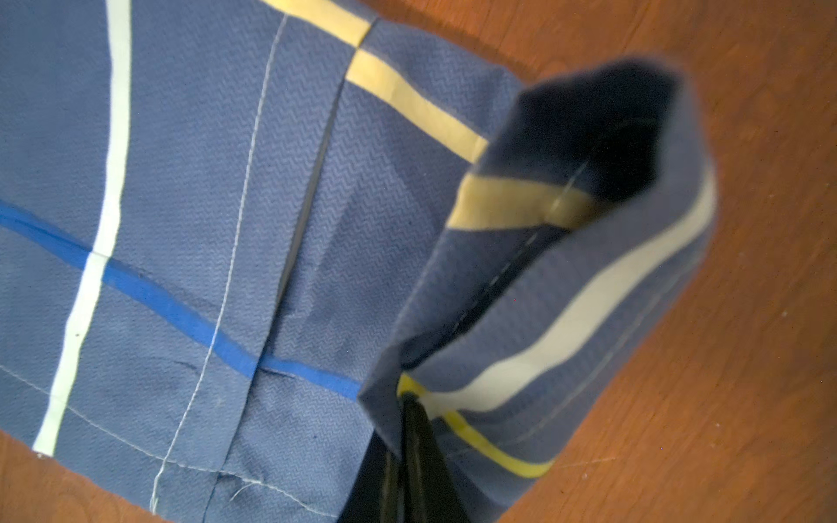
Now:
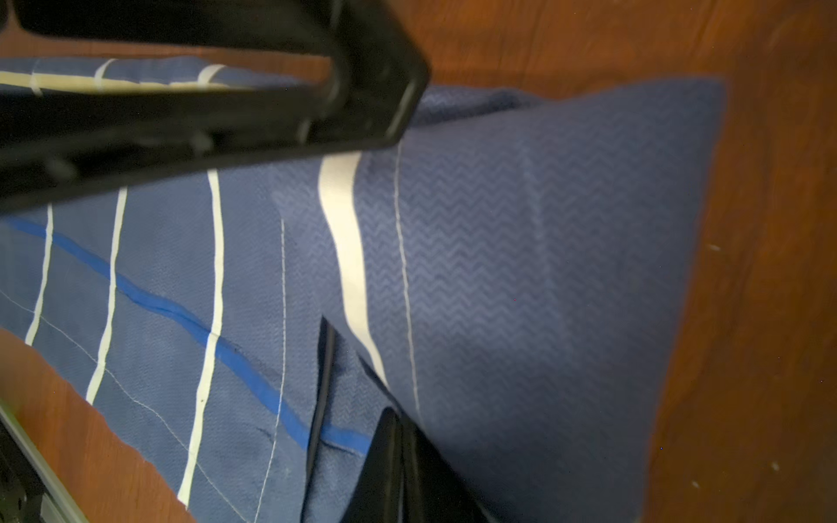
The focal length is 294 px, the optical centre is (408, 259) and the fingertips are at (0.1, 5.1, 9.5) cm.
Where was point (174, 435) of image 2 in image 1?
[19, 378]
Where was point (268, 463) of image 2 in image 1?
[191, 395]
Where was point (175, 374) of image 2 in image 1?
[16, 302]
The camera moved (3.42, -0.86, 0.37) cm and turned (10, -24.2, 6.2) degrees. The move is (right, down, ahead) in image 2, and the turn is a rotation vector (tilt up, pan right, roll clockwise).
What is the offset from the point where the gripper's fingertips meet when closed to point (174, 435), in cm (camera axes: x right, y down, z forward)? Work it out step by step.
Match in image 1: (19, 378)
Lens distortion: small
With the camera's turn undone = (19, 378) rotated by (-10, 24.2, -6.2) degrees = (243, 418)
Disparity in x = 243 - 174 = 69 px
Pixels from centre = 243 - 408 = -165 px
Depth = (focal length * move right - pixels from centre * move ahead) / disparity = (294 * 3.42 - (-165) * 0.37) / 69 = (1005.48 - (-61.05)) / 69 = 1066.53 / 69 = 15.5 cm
Right of the camera ≈ -12.4 cm
Down from the camera ≈ 8.7 cm
Offset = (right, down, depth) - fingertips = (-12.4, 8.7, 15.5) - (0.1, 5.1, 9.5) = (-12.5, 3.6, 6.0) cm
Would the fingertips close on that exact spot? no
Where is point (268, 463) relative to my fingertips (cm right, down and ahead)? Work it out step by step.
Match in image 1: (191, 395)
Lens distortion: small
With the camera's turn undone = (191, 395) rotated by (-10, 24.2, -6.2) degrees = (349, 446)
Disparity in x = 349 - 268 = 81 px
Pixels from centre = 349 - 408 = -59 px
Depth = (focal length * move right - pixels from centre * move ahead) / disparity = (294 * 3.42 - (-59) * 0.37) / 81 = (1005.48 - (-21.83)) / 81 = 1027.31 / 81 = 12.7 cm
Right of the camera ≈ -6.0 cm
Down from the camera ≈ 8.2 cm
Offset = (right, down, depth) - fingertips = (-6.0, 8.2, 12.7) - (0.1, 5.1, 9.5) = (-6.1, 3.1, 3.2) cm
Would the fingertips close on that exact spot? no
